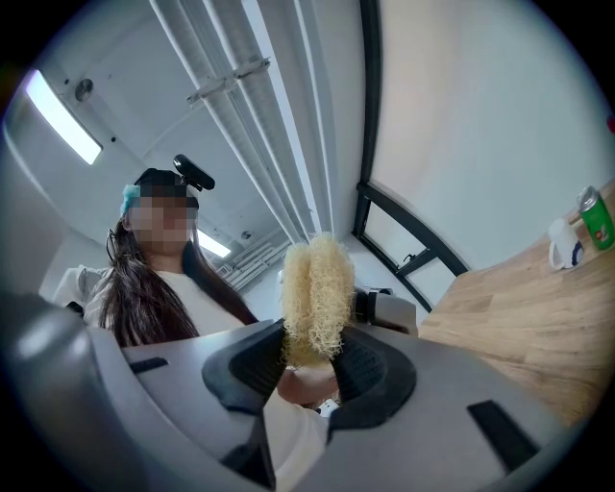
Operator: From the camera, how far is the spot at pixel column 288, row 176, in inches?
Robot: In this image, the depth of the spot at pixel column 288, row 176 is roughly 40.0 inches.
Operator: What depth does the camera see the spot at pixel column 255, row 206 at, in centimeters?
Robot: The camera is separated from the spot at pixel column 255, row 206 by 236.3 centimeters.
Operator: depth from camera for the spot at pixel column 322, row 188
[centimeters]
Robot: The camera is separated from the spot at pixel column 322, row 188 by 126.5 centimeters.
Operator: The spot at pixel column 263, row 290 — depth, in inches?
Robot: Seen from the camera, the spot at pixel column 263, row 290 lies at a depth of 117.2 inches.
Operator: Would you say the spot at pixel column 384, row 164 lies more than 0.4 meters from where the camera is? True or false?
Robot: True.
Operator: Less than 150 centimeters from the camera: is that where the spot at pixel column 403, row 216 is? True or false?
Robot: True.
